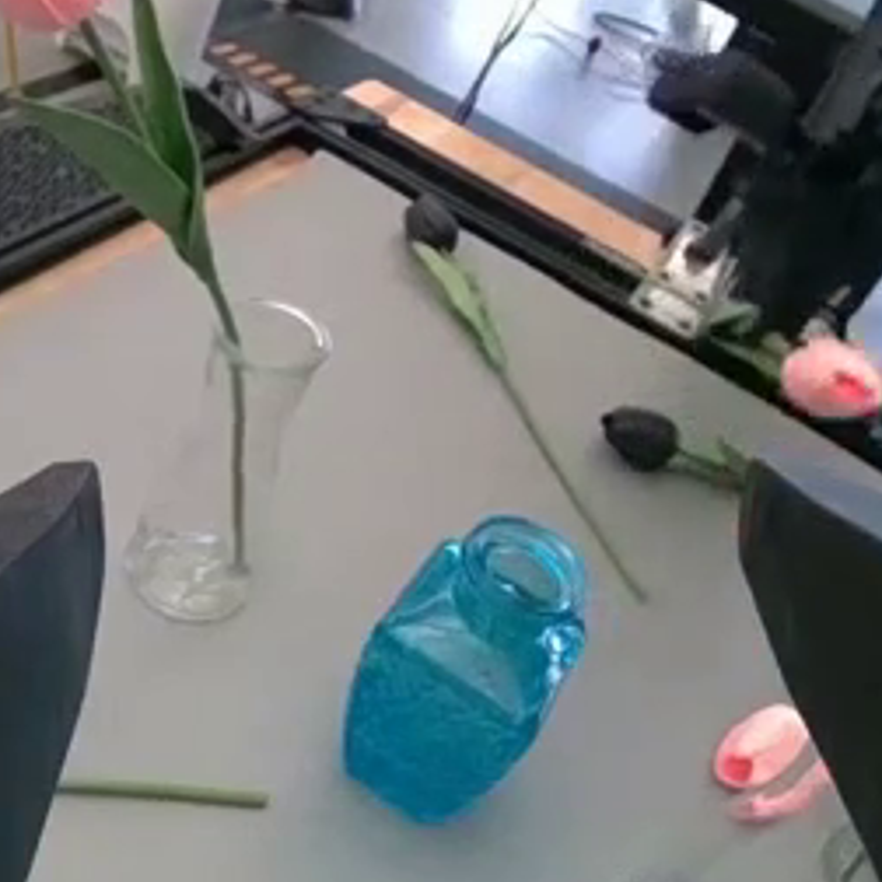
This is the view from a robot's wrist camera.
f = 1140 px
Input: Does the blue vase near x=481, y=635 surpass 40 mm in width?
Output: yep
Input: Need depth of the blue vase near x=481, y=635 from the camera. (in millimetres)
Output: I'd say 392 mm.
